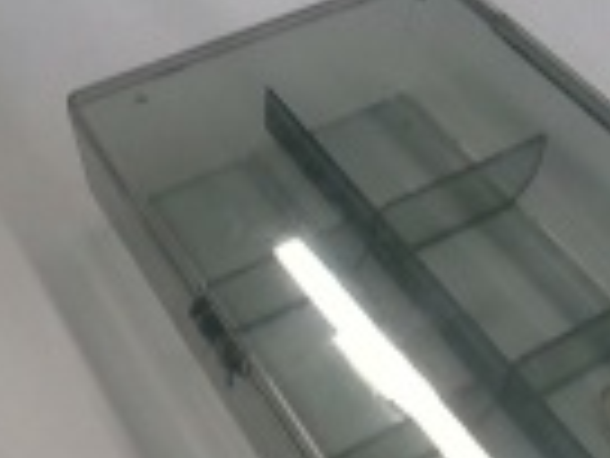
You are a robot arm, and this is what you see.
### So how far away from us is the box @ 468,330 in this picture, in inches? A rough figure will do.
10 inches.

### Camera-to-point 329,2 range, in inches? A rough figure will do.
12 inches.

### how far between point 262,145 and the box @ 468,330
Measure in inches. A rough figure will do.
4 inches.

